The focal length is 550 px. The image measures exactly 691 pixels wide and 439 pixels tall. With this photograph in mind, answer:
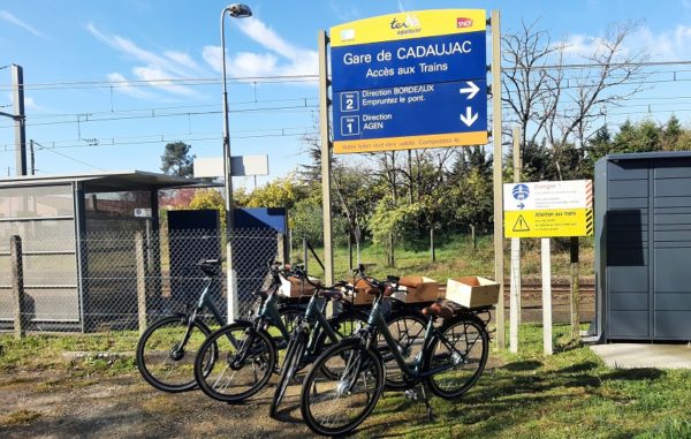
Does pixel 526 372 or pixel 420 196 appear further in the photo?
pixel 420 196

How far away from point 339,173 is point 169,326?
64.5 ft

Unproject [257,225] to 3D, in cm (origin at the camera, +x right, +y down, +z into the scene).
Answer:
(-185, 12, 1151)

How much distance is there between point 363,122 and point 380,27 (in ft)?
3.64

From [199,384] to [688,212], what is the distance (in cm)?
553

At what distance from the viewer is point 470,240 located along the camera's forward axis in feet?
72.7

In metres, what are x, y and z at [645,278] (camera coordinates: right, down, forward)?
(3.44, 0.67, 6.28)

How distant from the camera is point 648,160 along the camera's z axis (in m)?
6.23

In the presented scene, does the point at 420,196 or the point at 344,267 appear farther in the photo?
the point at 420,196

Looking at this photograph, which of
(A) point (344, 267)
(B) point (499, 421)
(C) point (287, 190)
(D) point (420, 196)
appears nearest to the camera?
(B) point (499, 421)

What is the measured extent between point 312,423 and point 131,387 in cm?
239

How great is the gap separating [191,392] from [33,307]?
510 centimetres

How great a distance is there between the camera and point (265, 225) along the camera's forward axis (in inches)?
449

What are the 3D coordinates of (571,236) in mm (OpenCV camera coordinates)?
(2496, 191, 6035)

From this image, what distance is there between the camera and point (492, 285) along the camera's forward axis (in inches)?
196

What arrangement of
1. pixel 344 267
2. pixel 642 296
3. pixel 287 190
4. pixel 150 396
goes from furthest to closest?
pixel 287 190, pixel 344 267, pixel 642 296, pixel 150 396

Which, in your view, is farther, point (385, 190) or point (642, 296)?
point (385, 190)

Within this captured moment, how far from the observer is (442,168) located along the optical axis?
79.2ft

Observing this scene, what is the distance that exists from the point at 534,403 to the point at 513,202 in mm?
2391

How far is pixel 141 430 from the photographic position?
4.33m

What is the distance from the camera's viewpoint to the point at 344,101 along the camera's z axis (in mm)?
6535

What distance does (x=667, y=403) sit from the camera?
4.34 m

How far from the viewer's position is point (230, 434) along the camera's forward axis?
13.8 feet
